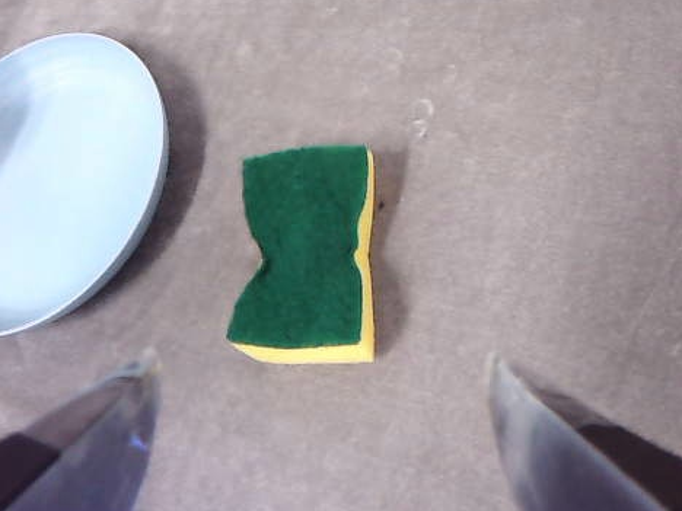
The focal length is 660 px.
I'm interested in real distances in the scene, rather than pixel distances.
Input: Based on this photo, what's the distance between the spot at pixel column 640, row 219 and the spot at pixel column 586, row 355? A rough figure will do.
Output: 6 cm
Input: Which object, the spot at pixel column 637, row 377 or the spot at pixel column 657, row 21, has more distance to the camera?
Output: The spot at pixel column 657, row 21
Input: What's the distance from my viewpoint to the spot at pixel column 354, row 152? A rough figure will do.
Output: 32 cm
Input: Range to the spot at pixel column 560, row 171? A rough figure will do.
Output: 31 cm
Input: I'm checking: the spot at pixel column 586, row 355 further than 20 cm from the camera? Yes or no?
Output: Yes
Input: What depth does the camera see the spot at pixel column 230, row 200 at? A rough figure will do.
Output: 37 cm
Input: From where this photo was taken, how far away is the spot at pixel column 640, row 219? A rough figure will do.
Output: 29 cm
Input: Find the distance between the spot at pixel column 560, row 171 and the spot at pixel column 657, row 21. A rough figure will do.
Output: 9 cm
